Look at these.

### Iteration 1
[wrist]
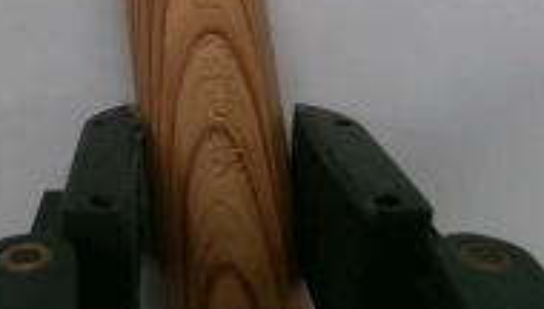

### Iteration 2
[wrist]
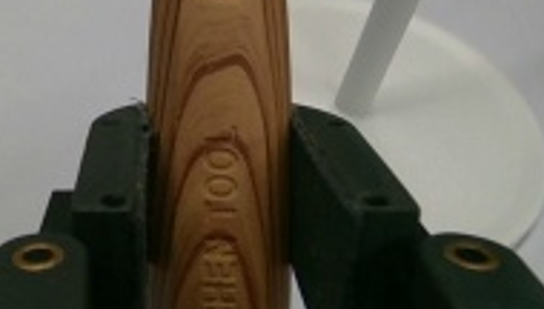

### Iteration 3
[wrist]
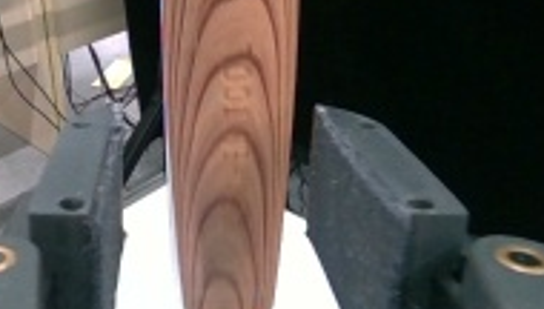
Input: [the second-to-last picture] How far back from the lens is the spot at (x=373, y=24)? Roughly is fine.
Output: 32 cm
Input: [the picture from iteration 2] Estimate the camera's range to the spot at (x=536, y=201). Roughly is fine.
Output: 34 cm
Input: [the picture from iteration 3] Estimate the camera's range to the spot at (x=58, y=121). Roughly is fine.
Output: 174 cm
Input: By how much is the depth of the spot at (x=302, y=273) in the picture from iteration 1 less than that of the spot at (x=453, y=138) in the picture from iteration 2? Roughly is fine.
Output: 27 cm
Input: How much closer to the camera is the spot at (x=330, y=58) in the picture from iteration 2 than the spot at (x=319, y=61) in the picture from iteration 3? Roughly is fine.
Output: 93 cm
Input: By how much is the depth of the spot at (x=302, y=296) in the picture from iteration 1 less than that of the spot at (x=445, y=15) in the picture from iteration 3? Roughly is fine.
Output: 105 cm
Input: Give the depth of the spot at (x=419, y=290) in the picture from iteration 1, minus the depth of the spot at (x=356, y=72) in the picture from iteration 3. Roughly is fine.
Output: -119 cm
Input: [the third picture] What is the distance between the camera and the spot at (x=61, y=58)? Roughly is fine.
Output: 167 cm
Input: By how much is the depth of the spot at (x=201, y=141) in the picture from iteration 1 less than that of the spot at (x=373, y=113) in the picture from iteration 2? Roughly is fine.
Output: 28 cm
